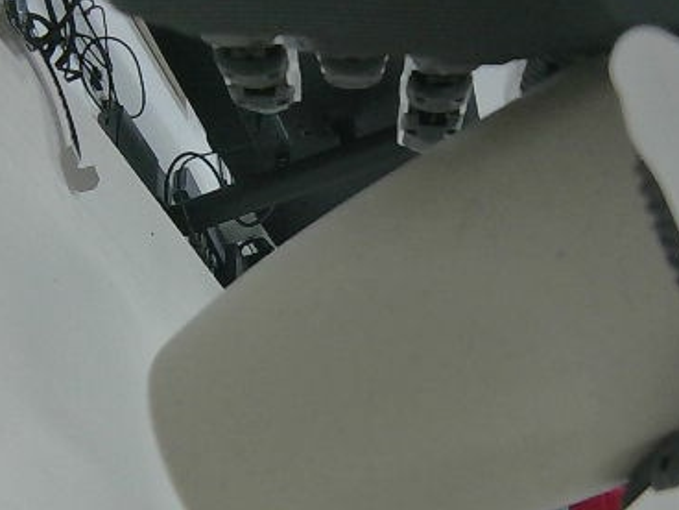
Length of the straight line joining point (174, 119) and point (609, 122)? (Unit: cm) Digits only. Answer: 103.1
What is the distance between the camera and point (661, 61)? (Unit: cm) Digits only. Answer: 7.9
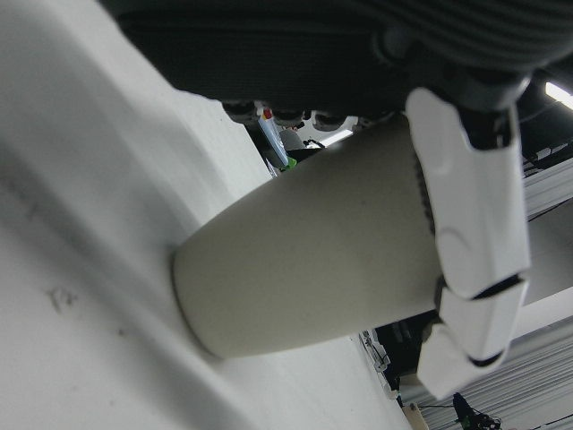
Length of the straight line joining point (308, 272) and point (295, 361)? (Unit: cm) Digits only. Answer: 17.8
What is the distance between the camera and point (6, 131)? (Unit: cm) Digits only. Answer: 10.9
